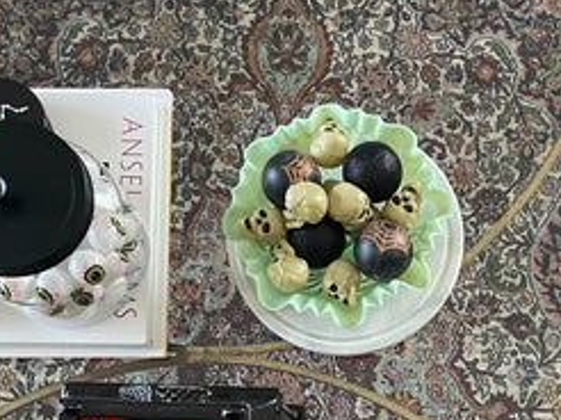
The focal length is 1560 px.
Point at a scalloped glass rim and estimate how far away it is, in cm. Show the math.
Pixel: (409, 172)
Edge pixels: (238, 252), (438, 172)
Apparent span = sqrt((438 - 238)^2 + (252 - 172)^2) = 215 px
Physical span ≈ 19.5 cm
Depth = focal length * physical span / apparent span = 1560 * 19.5 / 215 = 141.5 cm
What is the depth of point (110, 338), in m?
1.417
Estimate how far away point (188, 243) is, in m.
1.476
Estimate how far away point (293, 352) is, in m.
1.465
